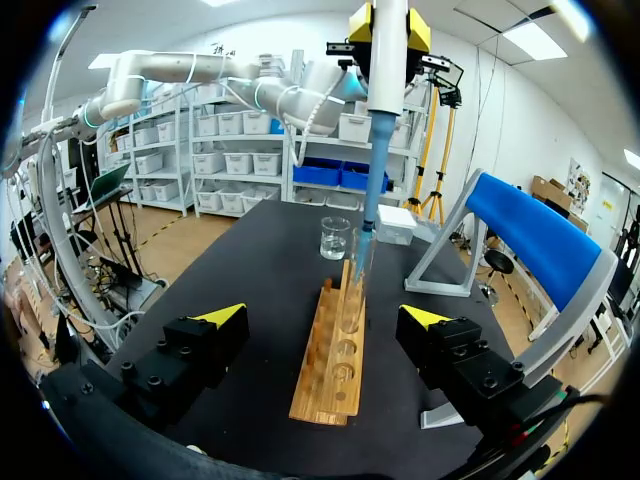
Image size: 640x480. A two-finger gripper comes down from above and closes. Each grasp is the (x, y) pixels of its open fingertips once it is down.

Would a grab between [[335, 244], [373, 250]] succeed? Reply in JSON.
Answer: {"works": false, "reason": "slips"}

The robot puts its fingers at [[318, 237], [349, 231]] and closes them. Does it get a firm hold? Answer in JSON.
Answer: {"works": true}

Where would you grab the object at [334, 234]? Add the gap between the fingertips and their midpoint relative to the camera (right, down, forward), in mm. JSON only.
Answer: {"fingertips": [[316, 232], [352, 236]], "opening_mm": 84, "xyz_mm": [23, 1, 486]}

